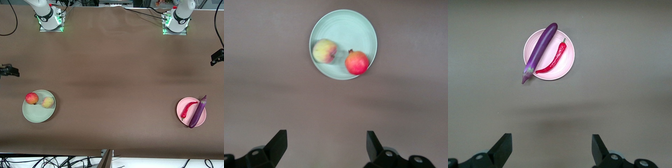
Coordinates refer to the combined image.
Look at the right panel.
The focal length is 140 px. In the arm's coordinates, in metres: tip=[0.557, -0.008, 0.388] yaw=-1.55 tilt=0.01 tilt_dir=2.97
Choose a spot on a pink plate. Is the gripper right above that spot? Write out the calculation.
Pink plate: at (567, 63)
Going straight down, the gripper lands at: (558, 91)
Offset right in the image ≈ 0.035 m
Offset up in the image ≈ 0.114 m
Image right, in the arm's axes = (cos(yaw), sin(yaw)) = (cos(-1.55), sin(-1.55)) = (0.021, -1.000)
Image up, in the arm's axes = (-sin(yaw), cos(yaw)) = (1.000, 0.021)
Move = offset right · image right + offset up · image up = 0.035 · (0.021, -1.000) + 0.114 · (1.000, 0.021) = (0.115, -0.033) m
New position = tip + move = (0.557, -0.008) + (0.115, -0.033) = (0.672, -0.041) m
Distance to move = √(0.115² + (-0.033)²) = 0.120 m
Lined up (within 0.02 m)? 0.120 ≥ 0.02, so no
